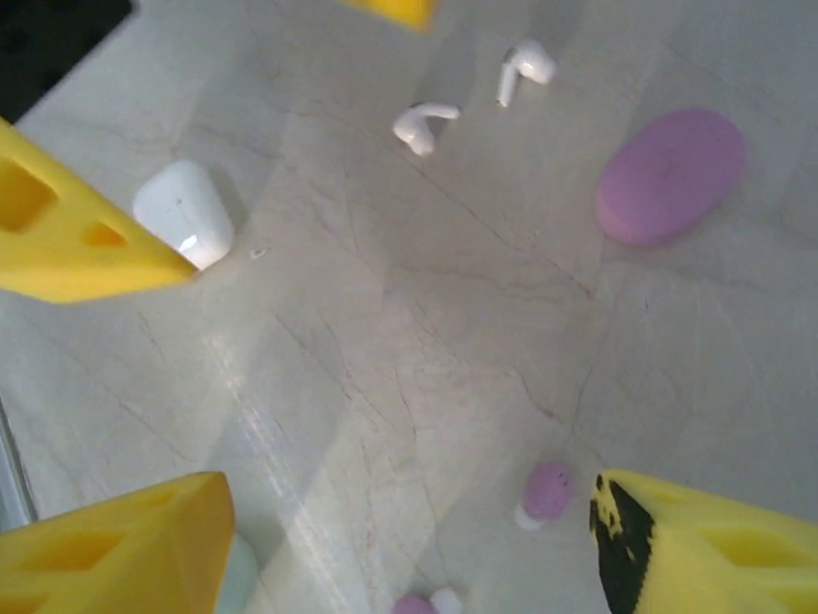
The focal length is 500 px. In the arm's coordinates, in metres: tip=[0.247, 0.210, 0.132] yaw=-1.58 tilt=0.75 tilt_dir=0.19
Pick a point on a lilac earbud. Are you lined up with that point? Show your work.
Lilac earbud: pixel (546, 495)
Where the gripper would land, going straight down: (461, 471)
Error right in the image ≈ 0.034 m
Error up in the image ≈ -0.009 m
Image right, in the arm's axes = (cos(yaw), sin(yaw)) = (cos(-1.58), sin(-1.58)) = (-0.009, -1.000)
Image up, in the arm's axes = (-sin(yaw), cos(yaw)) = (1.000, -0.009)
Move = error right · image right + error up · image up = 0.034 · (-0.009, -1.000) + (-0.009) · (1.000, -0.009) = (-0.009, -0.034) m
New position = tip + move = (0.247, 0.210) + (-0.009, -0.034) = (0.238, 0.176) m
Length of the move = √((-0.009)² + (-0.034)²) = 0.035 m
Lined up (within 0.02 m)? 0.035 ≥ 0.02, so no
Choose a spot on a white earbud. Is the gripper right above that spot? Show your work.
White earbud: pixel (527, 60)
Where the gripper would land, going straight down: (461, 471)
Error right in the image ≈ 0.039 m
Error up in the image ≈ 0.184 m
Image right, in the arm's axes = (cos(yaw), sin(yaw)) = (cos(-1.58), sin(-1.58)) = (-0.009, -1.000)
Image up, in the arm's axes = (-sin(yaw), cos(yaw)) = (1.000, -0.009)
Move = error right · image right + error up · image up = 0.039 · (-0.009, -1.000) + 0.184 · (1.000, -0.009) = (0.184, -0.041) m
New position = tip + move = (0.247, 0.210) + (0.184, -0.041) = (0.431, 0.169) m
Length of the move = √(0.184² + (-0.041)²) = 0.189 m
Lined up (within 0.02 m)? 0.189 ≥ 0.02, so no
